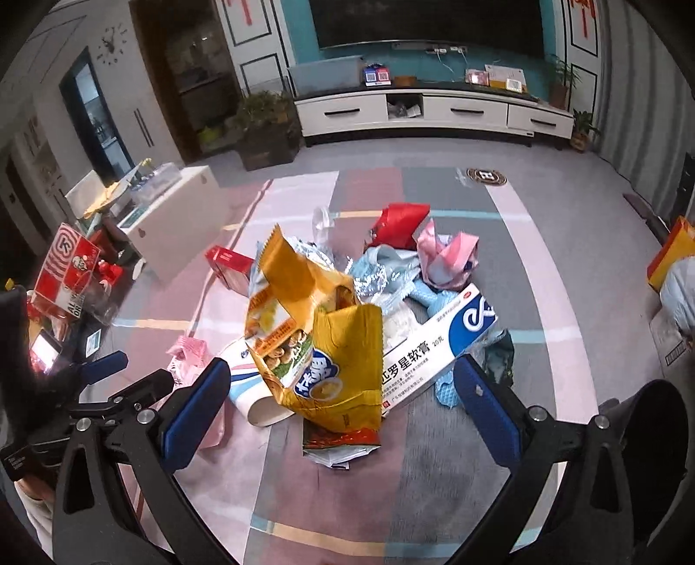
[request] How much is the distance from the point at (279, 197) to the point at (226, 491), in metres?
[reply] About 0.477 metres, straight-line.
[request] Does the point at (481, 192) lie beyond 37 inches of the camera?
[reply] nope
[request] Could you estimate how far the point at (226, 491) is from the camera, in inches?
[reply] That's 7.0 inches.
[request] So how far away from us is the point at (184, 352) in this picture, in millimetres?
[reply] Maybe 228 millimetres.
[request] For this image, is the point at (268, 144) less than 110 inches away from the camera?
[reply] yep
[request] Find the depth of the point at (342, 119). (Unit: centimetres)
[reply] The camera is 157.1 centimetres from the point at (342, 119).
